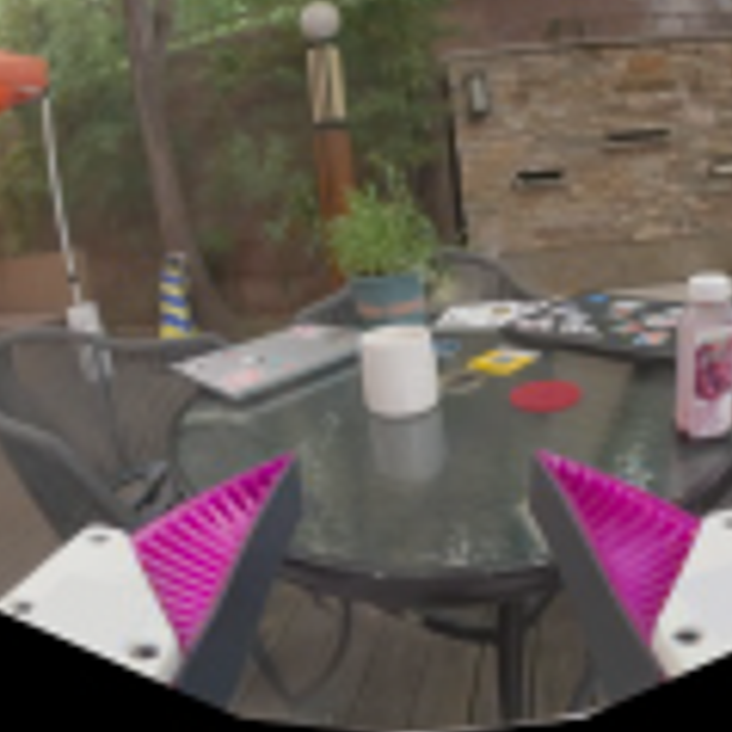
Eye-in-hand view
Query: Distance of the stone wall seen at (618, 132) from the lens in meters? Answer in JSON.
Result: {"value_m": 2.88}
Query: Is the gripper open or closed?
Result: The gripper is open.
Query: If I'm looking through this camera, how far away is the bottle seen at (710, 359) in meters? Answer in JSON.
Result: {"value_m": 0.45}
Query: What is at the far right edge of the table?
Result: It is a clear bottle with a white cap and pinkish contents.
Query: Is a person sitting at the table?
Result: No, nobody is sitting at the table.
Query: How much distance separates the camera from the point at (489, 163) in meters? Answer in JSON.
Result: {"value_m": 3.18}
